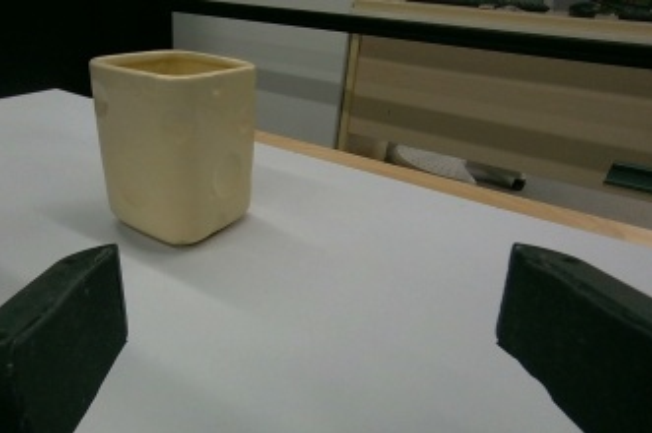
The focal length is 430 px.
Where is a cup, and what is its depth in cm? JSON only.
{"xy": [174, 142], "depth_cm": 23.8}
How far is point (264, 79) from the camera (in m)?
1.601
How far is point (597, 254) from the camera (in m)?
0.308
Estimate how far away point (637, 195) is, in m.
1.172
